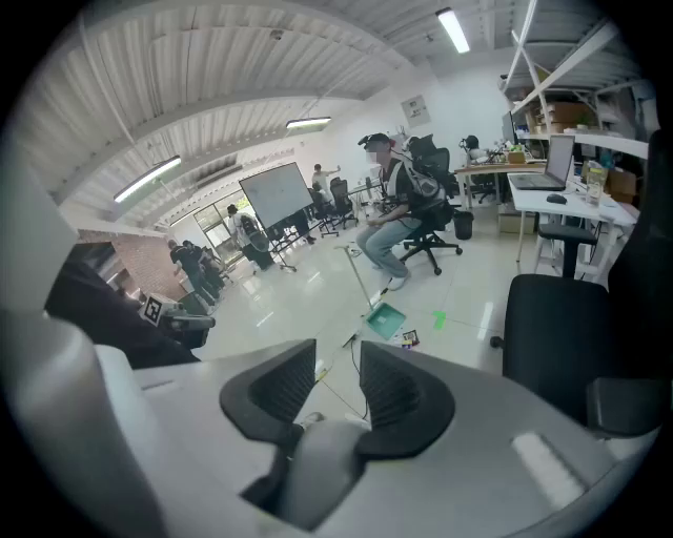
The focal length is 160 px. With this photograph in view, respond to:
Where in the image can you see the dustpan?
(386,322)

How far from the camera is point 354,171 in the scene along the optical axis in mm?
4339

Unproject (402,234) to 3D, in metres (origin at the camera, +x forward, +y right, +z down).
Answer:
(1.234, 0.512, -0.250)

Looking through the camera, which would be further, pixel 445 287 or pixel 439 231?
pixel 439 231

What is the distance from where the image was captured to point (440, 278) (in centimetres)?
128.8

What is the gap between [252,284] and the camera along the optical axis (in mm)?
3105

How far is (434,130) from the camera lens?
2.31 m

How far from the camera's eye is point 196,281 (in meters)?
2.75

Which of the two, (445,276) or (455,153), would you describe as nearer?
(445,276)

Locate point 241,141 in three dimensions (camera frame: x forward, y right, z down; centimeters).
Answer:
(287.7, -239.3, -301.7)

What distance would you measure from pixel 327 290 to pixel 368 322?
78.6 centimetres

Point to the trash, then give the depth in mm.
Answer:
[408, 336], 981 mm

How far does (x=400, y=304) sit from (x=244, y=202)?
6.98 metres

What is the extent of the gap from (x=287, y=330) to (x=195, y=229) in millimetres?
6494

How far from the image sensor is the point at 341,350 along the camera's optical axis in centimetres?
111.9

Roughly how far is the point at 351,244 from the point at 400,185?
5.411ft

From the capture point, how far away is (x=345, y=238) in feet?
10.24

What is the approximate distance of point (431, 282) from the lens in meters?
1.30

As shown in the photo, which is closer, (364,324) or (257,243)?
(364,324)
